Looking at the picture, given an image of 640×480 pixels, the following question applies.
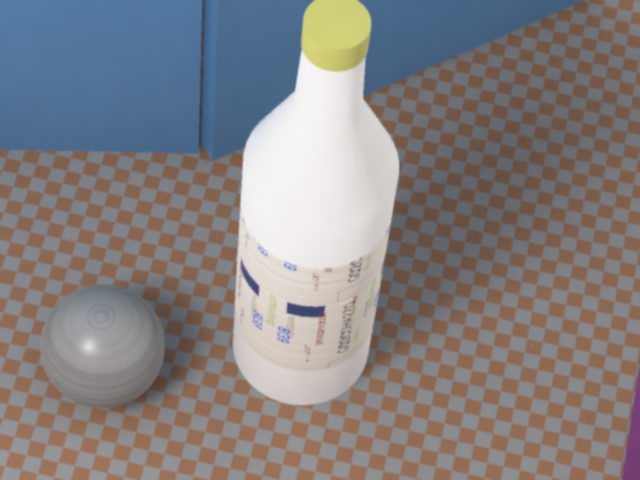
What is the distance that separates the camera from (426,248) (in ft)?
4.125

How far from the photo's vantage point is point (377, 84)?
130.4 cm

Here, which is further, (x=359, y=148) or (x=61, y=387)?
(x=61, y=387)

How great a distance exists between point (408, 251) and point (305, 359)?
5.10 inches

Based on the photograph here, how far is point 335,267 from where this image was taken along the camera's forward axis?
1.074 m

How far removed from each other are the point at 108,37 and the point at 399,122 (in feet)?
0.673

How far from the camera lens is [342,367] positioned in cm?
117.6

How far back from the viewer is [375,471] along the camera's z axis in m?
1.183

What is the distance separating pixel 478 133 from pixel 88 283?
0.824ft

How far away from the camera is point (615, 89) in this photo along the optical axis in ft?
4.342

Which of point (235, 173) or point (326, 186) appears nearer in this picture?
point (326, 186)

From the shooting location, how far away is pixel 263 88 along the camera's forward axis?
123.9cm

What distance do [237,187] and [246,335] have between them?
0.132m

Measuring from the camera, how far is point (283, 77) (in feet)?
4.071

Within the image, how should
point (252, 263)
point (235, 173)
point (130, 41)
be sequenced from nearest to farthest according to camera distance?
point (252, 263) < point (130, 41) < point (235, 173)

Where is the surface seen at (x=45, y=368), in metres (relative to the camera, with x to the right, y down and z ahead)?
(-0.146, 0.068, 1.164)

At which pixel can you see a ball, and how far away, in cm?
(102,346), 114.1 cm

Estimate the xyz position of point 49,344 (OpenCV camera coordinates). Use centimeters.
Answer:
(-14.3, 5.5, 115.4)
